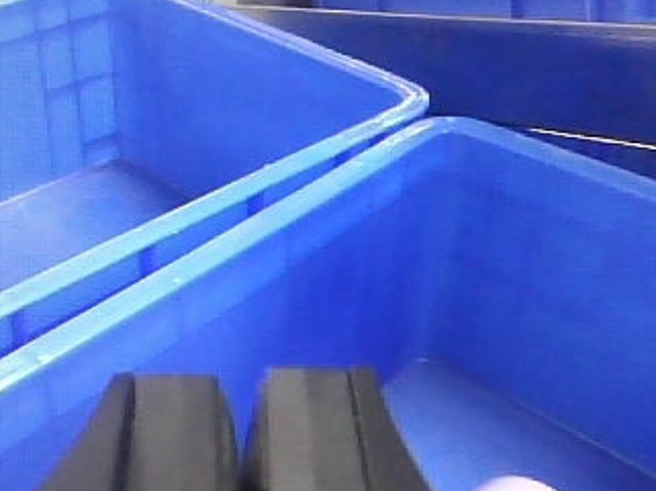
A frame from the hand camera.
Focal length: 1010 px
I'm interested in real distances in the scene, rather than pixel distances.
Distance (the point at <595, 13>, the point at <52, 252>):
42.1 centimeters
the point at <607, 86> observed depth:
59.2 centimeters
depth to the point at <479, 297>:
57.9 centimeters
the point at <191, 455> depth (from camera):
10.3 centimeters
